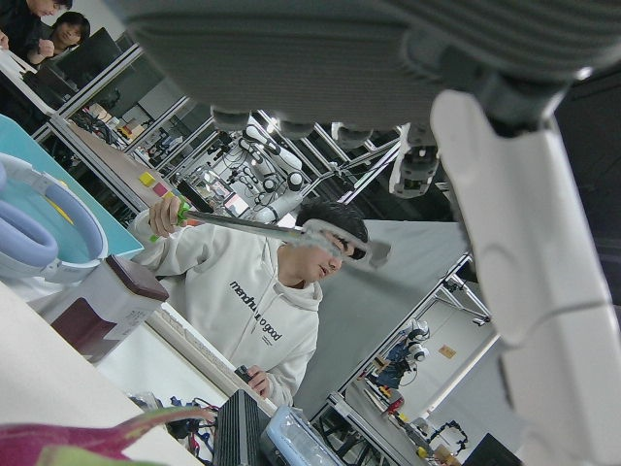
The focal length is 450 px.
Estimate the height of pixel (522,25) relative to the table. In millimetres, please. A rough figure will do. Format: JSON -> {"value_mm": 243}
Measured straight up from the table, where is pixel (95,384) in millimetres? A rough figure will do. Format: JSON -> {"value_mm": 0}
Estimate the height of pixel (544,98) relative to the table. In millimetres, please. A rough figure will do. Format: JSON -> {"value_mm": 242}
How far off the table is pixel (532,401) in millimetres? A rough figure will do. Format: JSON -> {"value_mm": 210}
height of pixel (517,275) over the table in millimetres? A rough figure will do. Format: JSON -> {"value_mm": 221}
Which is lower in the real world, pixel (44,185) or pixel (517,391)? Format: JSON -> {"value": "pixel (44,185)"}
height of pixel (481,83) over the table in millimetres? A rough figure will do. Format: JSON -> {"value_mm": 238}
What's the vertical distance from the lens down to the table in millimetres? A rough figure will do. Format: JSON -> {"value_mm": 198}
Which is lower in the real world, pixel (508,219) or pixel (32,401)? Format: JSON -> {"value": "pixel (32,401)"}
